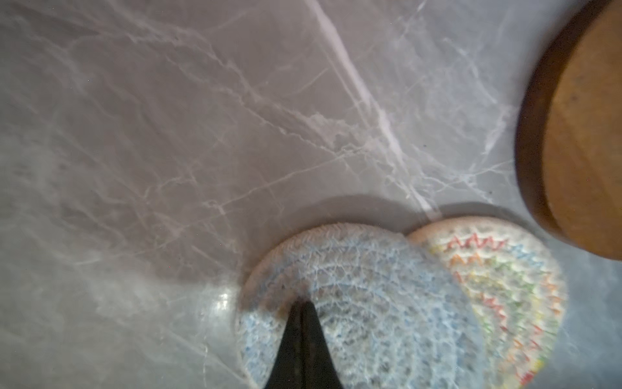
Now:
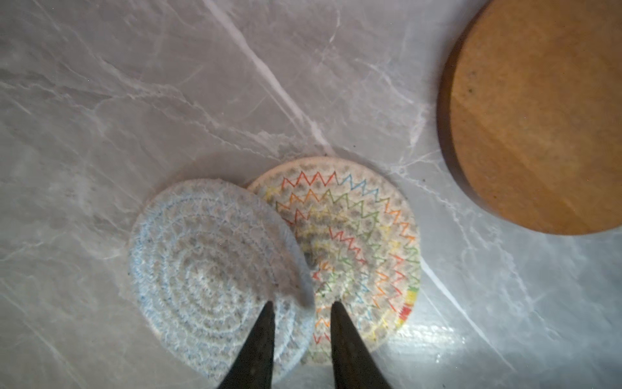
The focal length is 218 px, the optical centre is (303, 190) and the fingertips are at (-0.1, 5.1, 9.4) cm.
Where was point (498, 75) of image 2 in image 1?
[604, 84]
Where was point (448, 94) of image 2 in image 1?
[548, 99]
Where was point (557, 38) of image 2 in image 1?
out of view
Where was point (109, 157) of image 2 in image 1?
[89, 123]
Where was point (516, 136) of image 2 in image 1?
[604, 156]
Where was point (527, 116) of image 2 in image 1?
[618, 135]
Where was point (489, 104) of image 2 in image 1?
[588, 116]
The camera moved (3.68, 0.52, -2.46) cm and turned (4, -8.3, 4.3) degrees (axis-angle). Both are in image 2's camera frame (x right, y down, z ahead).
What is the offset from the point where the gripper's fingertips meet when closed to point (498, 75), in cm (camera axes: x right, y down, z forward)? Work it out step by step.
Same point in image 1: (604, 84)
Lens distortion: small
Without the rotation = (604, 84) rotated by (-4, 8.3, -4.3) degrees = (691, 51)
Disparity in x = 691 - 498 = 193 px
Pixels from centre = 691 - 303 = 388 px
Depth = (focal length × move right - pixels from centre × move ahead) / disparity = (218 × 3.68 - 388 × (-2.46)) / 193 = (802.24 - (-954.48)) / 193 = 1756.72 / 193 = 9.1 cm
Right of the camera ≈ 8.2 cm
Down from the camera ≈ -4.5 cm
Offset = (right, down, depth) - fingertips = (8.2, -4.5, 9.1) - (-0.1, 5.1, 9.4) = (8.3, -9.6, -0.3) cm
Between the fingers? no
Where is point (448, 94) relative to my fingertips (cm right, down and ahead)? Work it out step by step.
Same point in image 1: (548, 99)
Lens distortion: small
Without the rotation = (548, 99) rotated by (-4, 8.3, -4.3) degrees = (614, 78)
Disparity in x = 614 - 448 = 166 px
Pixels from centre = 614 - 303 = 311 px
Depth = (focal length × move right - pixels from centre × move ahead) / disparity = (218 × 3.68 - 311 × (-2.46)) / 166 = (802.24 - (-765.06)) / 166 = 1567.3 / 166 = 9.4 cm
Right of the camera ≈ 6.3 cm
Down from the camera ≈ -3.9 cm
Offset = (right, down, depth) - fingertips = (6.3, -3.9, 9.4) - (-0.1, 5.1, 9.4) = (6.4, -9.0, 0.0) cm
Between the fingers? no
